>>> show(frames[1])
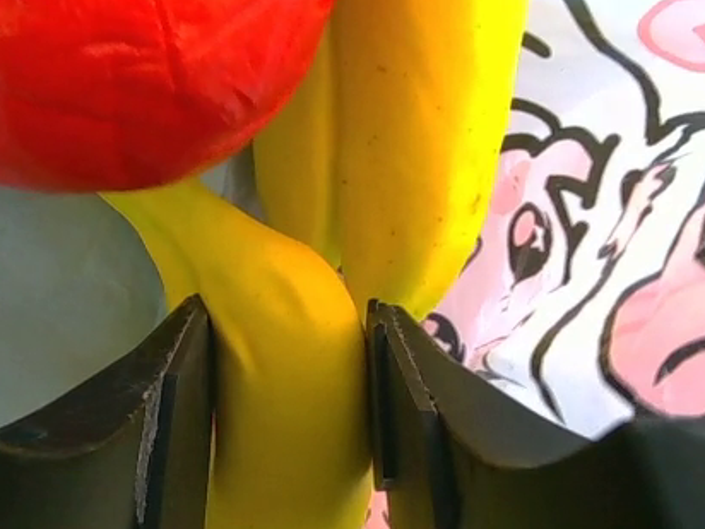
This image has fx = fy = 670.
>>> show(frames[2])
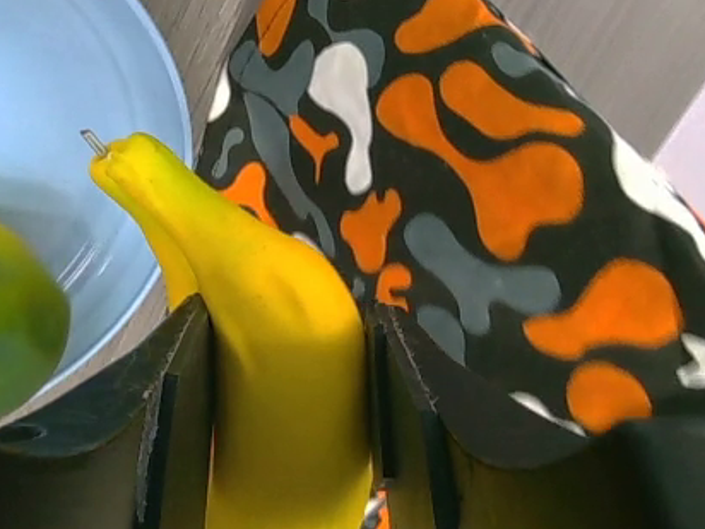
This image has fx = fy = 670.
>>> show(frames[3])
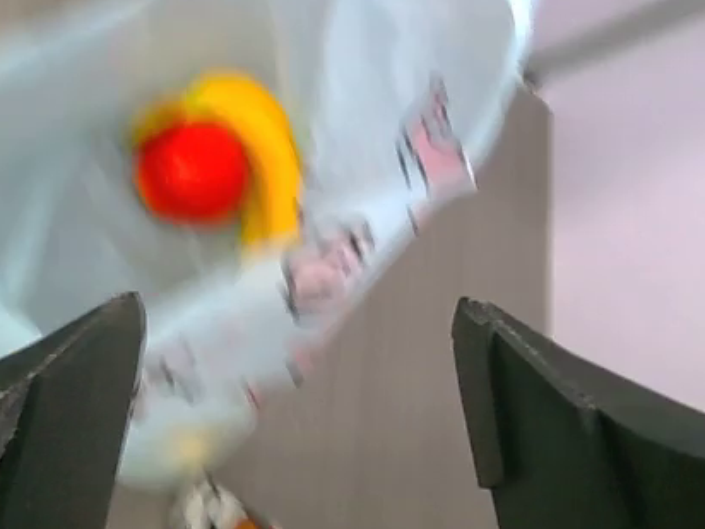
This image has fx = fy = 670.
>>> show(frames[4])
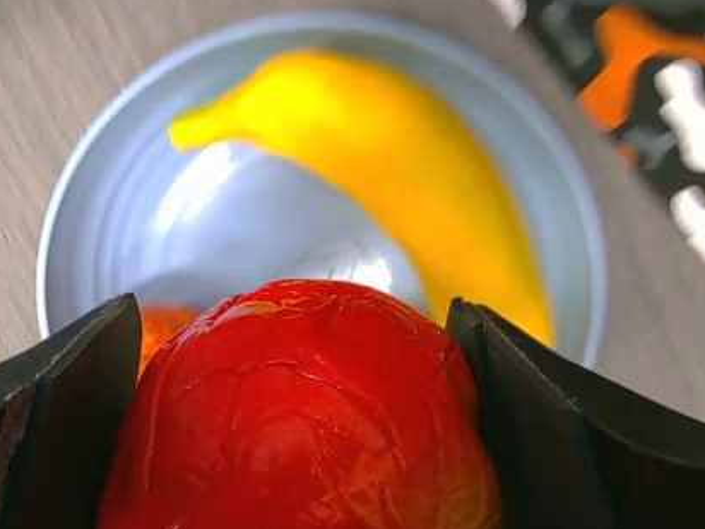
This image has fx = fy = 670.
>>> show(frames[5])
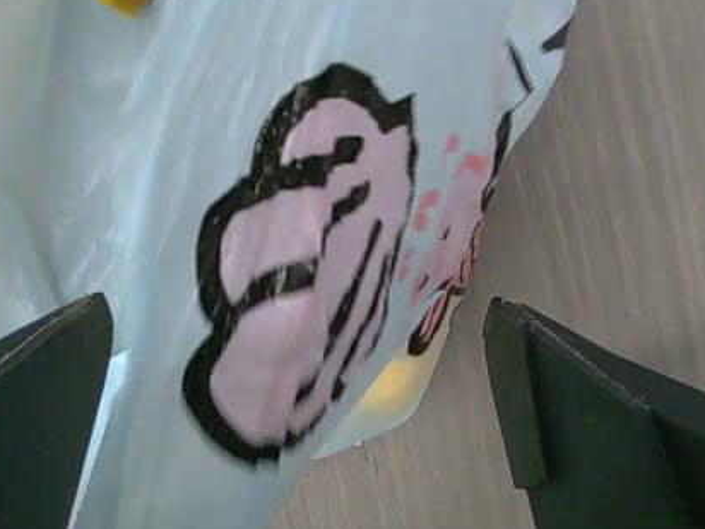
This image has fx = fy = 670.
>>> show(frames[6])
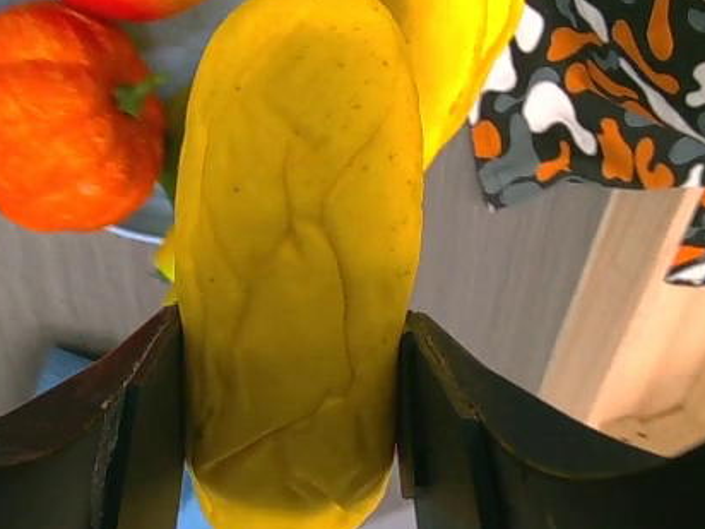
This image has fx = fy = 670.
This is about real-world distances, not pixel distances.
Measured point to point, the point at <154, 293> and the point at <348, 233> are 0.25 meters apart.
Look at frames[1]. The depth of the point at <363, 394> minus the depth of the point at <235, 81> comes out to 0.04 meters.
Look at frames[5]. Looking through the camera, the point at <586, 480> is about 0.11 meters away.
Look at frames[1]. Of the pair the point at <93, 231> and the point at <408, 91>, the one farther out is the point at <93, 231>.
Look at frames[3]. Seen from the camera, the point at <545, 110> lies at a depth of 0.85 meters.
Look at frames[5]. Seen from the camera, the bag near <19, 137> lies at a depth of 0.29 meters.
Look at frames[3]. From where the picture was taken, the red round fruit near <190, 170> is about 0.42 meters away.
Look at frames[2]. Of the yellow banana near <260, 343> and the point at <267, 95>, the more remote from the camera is the point at <267, 95>.
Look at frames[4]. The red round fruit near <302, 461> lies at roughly 0.10 meters from the camera.
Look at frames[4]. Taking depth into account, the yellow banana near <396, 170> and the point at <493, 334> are 0.09 meters apart.
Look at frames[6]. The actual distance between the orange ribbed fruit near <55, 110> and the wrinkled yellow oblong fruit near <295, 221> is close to 0.12 meters.
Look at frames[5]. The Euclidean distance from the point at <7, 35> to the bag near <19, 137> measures 0.05 meters.
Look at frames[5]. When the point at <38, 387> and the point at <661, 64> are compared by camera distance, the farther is the point at <661, 64>.
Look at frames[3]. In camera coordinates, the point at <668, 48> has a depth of 0.79 meters.
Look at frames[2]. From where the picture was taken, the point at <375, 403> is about 0.13 meters away.
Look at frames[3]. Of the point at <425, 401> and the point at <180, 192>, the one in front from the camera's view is the point at <180, 192>.
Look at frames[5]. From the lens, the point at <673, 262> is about 0.29 meters away.
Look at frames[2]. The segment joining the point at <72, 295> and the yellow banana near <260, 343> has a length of 0.16 meters.
